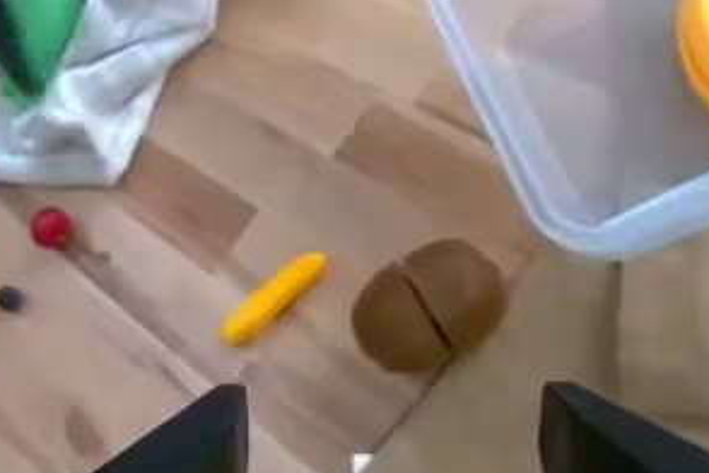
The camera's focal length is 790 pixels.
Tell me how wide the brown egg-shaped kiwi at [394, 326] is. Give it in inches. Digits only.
1.2
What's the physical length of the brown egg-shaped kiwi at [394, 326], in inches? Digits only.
1.7
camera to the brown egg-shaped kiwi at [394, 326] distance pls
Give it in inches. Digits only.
12.7
